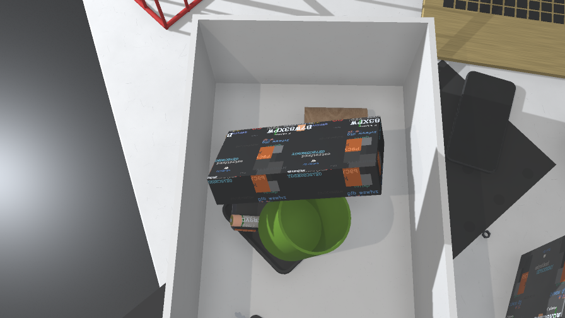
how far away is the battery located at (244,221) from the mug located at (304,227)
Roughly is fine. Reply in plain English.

The real-world distance between the mug located at (304,227) and the battery located at (244,221) is approximately 77 mm.

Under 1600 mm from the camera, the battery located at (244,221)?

yes

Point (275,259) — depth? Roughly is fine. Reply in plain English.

From the viewpoint of this photo, point (275,259) is 744 mm away.

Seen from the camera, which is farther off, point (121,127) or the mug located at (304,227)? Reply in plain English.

Of the two, point (121,127) and the mug located at (304,227), the farther is point (121,127).

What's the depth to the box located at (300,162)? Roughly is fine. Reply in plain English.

Seen from the camera, the box located at (300,162) lies at a depth of 571 mm.

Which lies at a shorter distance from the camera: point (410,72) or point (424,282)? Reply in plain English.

When point (410,72) and point (424,282) are compared by distance to the camera, the closer is point (424,282).

